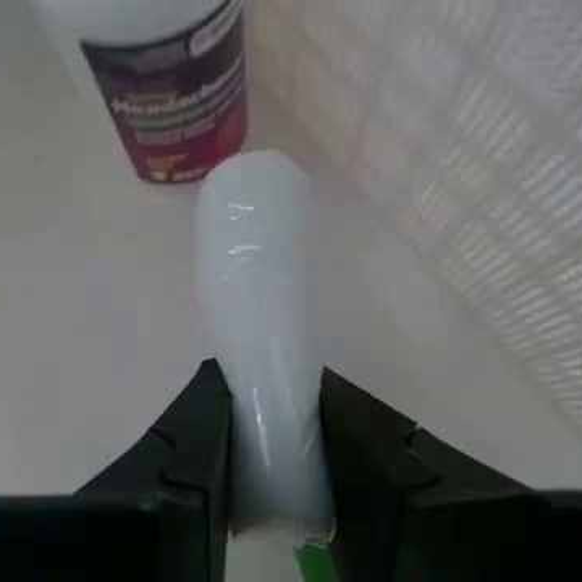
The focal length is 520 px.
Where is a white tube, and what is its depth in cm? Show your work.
Location: (256, 202)
Edges: (248, 153), (272, 526)
Size in pixels = sqrt((272 - 248)^2 + (526 - 153)^2) = 374 px
Physical size ≈ 6.9 cm
Distance from the camera = focal length * physical size / size in pixels = 520 * 6.9 / 374 = 9.6 cm
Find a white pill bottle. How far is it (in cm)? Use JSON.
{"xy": [152, 50], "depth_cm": 14.5}
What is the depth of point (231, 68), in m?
0.17
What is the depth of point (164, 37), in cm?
14.2
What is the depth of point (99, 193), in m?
0.22
